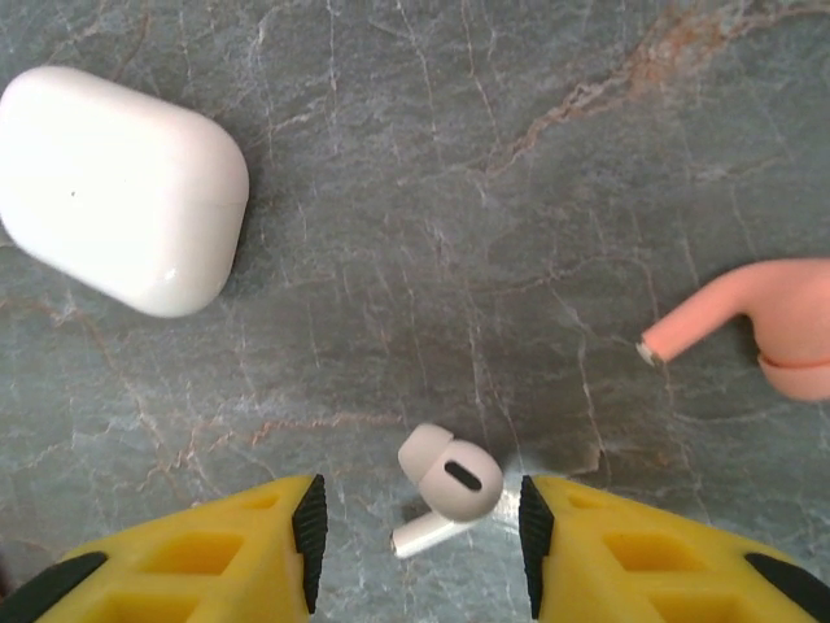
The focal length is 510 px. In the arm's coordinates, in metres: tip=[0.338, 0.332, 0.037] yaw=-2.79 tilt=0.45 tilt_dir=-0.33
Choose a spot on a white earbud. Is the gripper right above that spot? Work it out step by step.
White earbud: pixel (448, 487)
Going straight down, the gripper lands at: (432, 483)
Error right in the image ≈ 0.003 m
Error up in the image ≈ 0.000 m
Image right, in the arm's axes = (cos(yaw), sin(yaw)) = (cos(-2.79), sin(-2.79)) = (-0.939, -0.344)
Image up, in the arm's axes = (-sin(yaw), cos(yaw)) = (0.344, -0.939)
Move = error right × image right + error up × image up = 0.003 × (-0.939, -0.344) + 0.000 × (0.344, -0.939) = (-0.003, -0.001) m
Goal = tip + move = (0.338, 0.332) + (-0.003, -0.001) = (0.335, 0.331) m
Distance to move = √((-0.003)² + (-0.001)²) = 0.003 m
Lined up (within 0.02 m)? 0.003 < 0.02, so yes
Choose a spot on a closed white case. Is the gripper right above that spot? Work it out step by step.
Closed white case: pixel (117, 188)
Going straight down, the gripper lands at: (432, 483)
Error right in the image ≈ -0.063 m
Error up in the image ≈ 0.056 m
Image right, in the arm's axes = (cos(yaw), sin(yaw)) = (cos(-2.79), sin(-2.79)) = (-0.939, -0.344)
Image up, in the arm's axes = (-sin(yaw), cos(yaw)) = (0.344, -0.939)
Move = error right × image right + error up × image up = -0.063 × (-0.939, -0.344) + 0.056 × (0.344, -0.939) = (0.078, -0.031) m
Goal = tip + move = (0.338, 0.332) + (0.078, -0.031) = (0.416, 0.301) m
Distance to move = √(0.078² + (-0.031)²) = 0.084 m
Lined up (within 0.02 m)? 0.084 ≥ 0.02, so no
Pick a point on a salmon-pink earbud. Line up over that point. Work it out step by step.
Salmon-pink earbud: pixel (794, 312)
Going straight down, the gripper lands at: (432, 483)
Error right in the image ≈ 0.055 m
Error up in the image ≈ 0.037 m
Image right, in the arm's axes = (cos(yaw), sin(yaw)) = (cos(-2.79), sin(-2.79)) = (-0.939, -0.344)
Image up, in the arm's axes = (-sin(yaw), cos(yaw)) = (0.344, -0.939)
Move = error right × image right + error up × image up = 0.055 × (-0.939, -0.344) + 0.037 × (0.344, -0.939) = (-0.039, -0.054) m
Goal = tip + move = (0.338, 0.332) + (-0.039, -0.054) = (0.299, 0.278) m
Distance to move = √((-0.039)² + (-0.054)²) = 0.067 m
Lined up before moving (within 0.02 m)? 0.067 ≥ 0.02, so no
